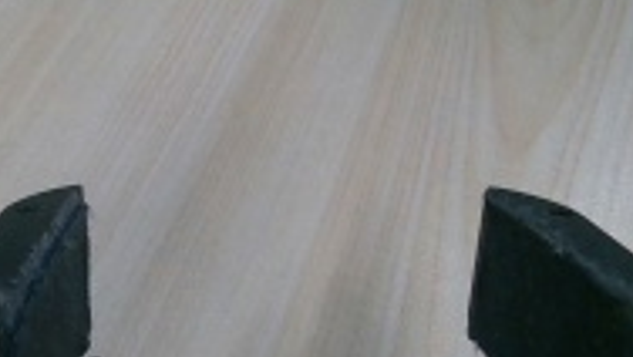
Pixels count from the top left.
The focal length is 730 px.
1. Check whether the distance from the camera to point (301, 65) exceeds 10 centimetres. Reply YES or NO.
YES
2. For this photo, is point (563, 264) or point (442, 149) closer to the camera?
point (563, 264)
3. What's the range from the camera to point (476, 146)? (Unit: centimetres) Just the number.
18.0
